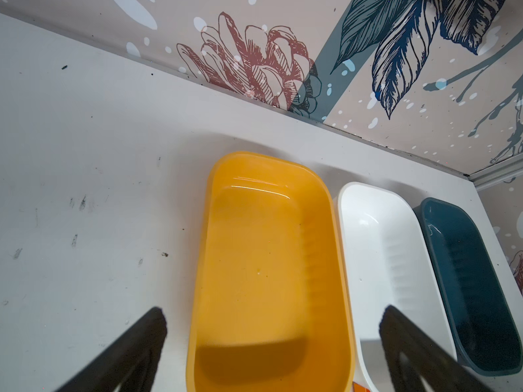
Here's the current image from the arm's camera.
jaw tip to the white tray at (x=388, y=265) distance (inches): 13.6
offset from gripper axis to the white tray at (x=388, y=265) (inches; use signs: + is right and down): [7.7, 7.4]
